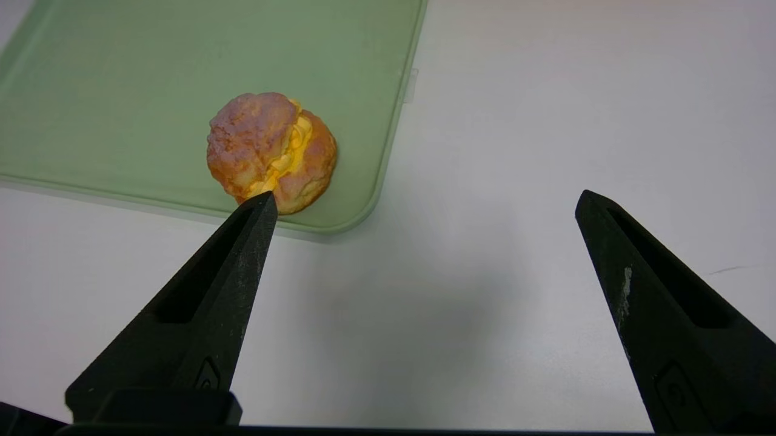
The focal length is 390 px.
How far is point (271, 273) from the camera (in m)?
0.25
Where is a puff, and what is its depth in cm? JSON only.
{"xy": [271, 152], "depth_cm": 22.1}
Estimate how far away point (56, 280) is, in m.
0.28
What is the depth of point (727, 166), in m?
0.23
